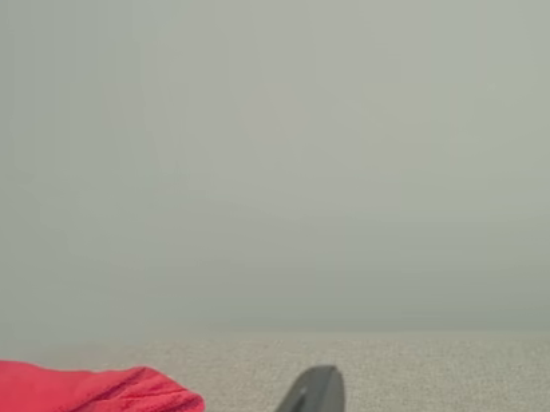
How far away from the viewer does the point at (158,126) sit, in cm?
76.9 cm

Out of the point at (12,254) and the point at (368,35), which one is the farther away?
The point at (12,254)

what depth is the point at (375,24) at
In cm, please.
68.5 cm

